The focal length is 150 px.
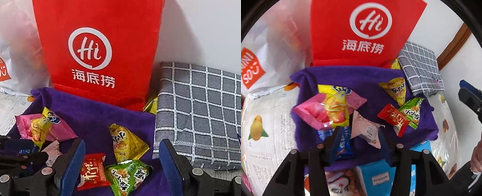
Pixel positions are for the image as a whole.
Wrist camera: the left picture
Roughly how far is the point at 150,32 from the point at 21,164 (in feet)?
0.82

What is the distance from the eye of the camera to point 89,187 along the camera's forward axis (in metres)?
0.21

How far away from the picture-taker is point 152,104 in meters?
0.32

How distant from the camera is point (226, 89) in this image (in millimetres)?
303

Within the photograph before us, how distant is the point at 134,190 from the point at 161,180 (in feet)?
0.16

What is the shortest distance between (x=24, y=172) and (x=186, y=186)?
0.17 meters

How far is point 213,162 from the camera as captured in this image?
218mm

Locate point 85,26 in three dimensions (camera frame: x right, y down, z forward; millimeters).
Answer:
(-57, -114, 220)

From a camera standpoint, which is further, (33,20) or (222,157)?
(33,20)

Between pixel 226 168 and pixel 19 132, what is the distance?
0.44 meters

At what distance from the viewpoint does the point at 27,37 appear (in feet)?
0.93

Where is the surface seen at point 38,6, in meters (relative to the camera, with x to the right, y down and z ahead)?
(-0.144, -0.161, 0.205)

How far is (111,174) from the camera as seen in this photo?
229mm

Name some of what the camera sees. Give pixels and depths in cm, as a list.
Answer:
- purple towel [95,122]: 31.8 cm

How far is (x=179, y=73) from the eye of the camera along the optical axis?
33.0 centimetres

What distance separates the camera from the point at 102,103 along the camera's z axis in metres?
0.32

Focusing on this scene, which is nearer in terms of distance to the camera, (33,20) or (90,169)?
(90,169)

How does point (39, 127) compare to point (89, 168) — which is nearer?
point (89, 168)
